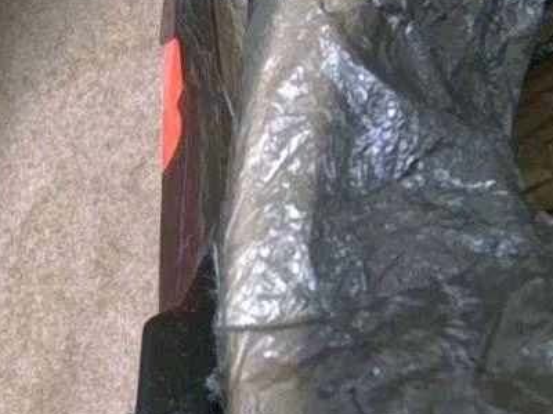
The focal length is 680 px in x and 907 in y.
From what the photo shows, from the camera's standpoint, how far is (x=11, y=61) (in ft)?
2.516

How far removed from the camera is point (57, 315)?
577 mm

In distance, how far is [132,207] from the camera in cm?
62.5

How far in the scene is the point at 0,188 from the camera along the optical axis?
665mm

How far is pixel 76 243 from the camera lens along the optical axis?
61.5 cm

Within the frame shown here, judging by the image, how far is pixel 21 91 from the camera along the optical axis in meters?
0.736

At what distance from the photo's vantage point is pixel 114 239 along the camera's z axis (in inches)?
24.03

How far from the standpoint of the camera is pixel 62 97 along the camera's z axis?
2.368 feet
